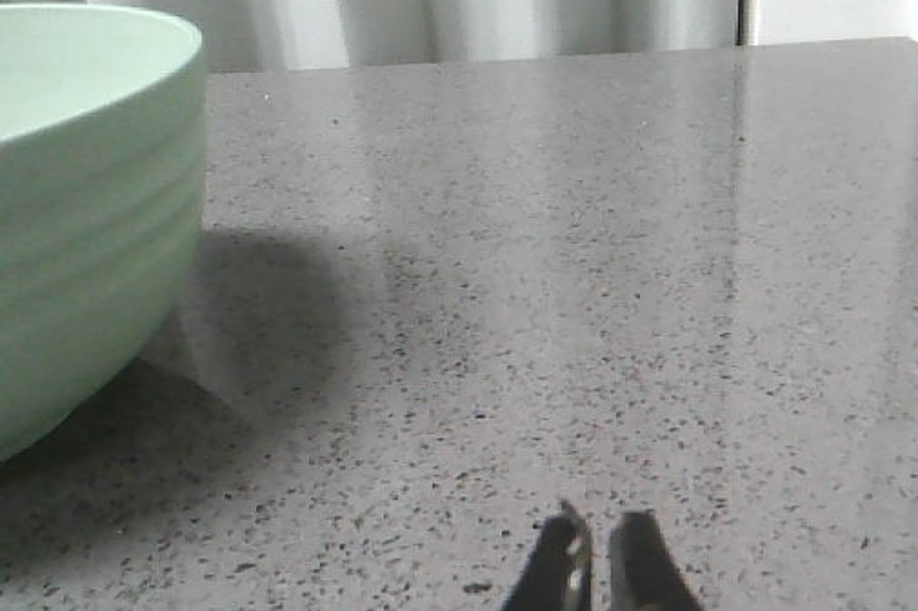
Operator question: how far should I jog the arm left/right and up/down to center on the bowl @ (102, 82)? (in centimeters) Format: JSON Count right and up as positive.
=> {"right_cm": -15.7, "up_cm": 4.5}
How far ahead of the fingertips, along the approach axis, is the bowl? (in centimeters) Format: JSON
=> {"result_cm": 20.9}
